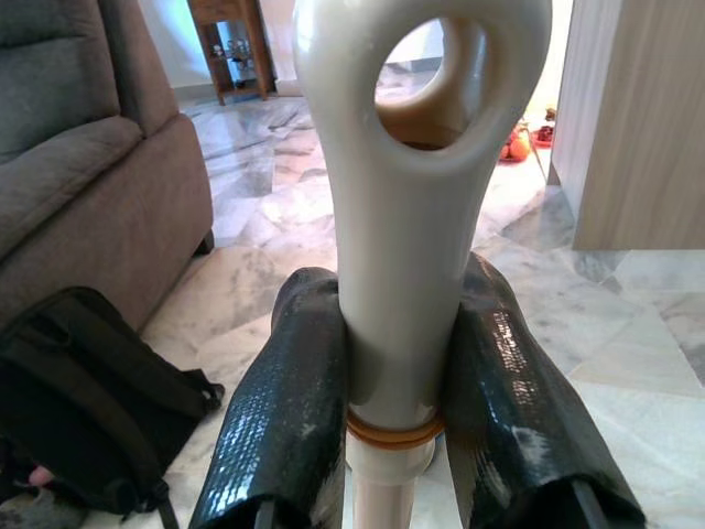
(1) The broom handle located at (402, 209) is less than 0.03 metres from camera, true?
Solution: No.
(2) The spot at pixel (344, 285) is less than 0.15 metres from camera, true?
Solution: Yes.
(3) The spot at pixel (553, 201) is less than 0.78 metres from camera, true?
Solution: No.
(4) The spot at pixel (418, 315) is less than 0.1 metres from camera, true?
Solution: Yes.
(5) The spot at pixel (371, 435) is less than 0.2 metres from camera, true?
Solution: Yes.
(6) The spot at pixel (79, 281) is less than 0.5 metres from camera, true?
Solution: No.
